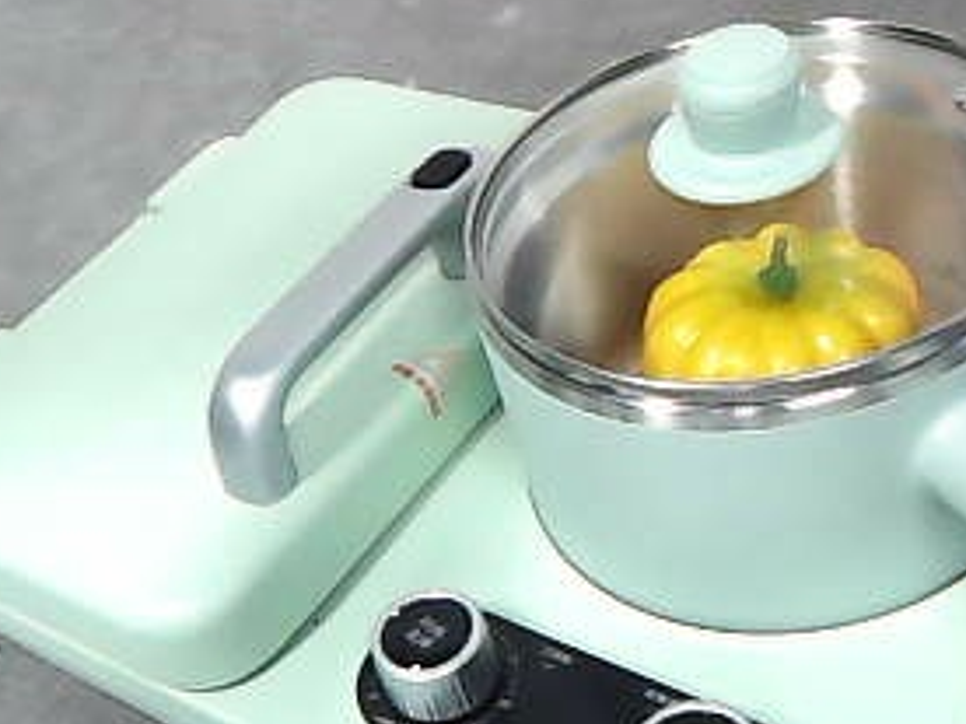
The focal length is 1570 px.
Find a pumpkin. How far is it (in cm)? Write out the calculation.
Location: (785, 302)
Edge pixels: (644, 313), (915, 286)
Size in the image = √((915 − 644)² + (313 − 286)²) = 272 px
True size ≈ 7.5 cm
Depth = focal length × true size / size in the image = 1570 × 7.5 / 272 = 43.3 cm
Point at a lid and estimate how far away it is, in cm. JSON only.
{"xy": [894, 138], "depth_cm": 43.7}
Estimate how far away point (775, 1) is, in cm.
73.6
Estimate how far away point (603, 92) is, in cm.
45.2
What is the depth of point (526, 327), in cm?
44.1
